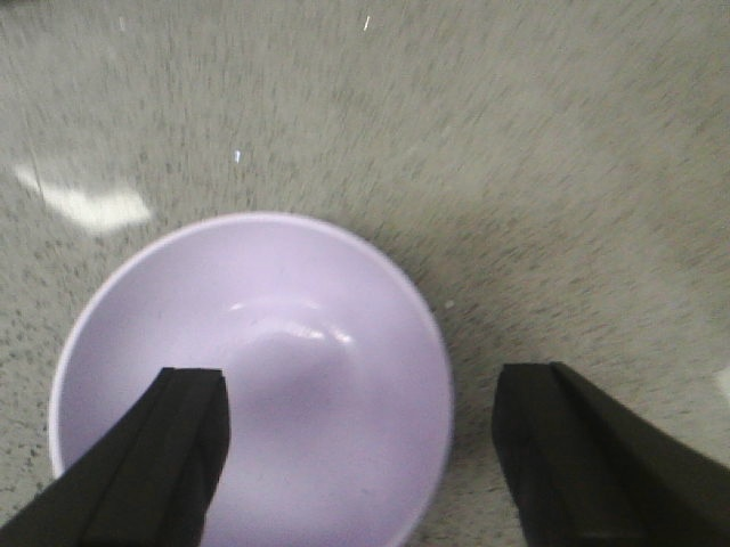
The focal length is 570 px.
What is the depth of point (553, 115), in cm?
32.8
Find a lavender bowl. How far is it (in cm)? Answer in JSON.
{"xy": [323, 339], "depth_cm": 25.1}
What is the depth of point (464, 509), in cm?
24.2
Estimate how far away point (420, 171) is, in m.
0.302
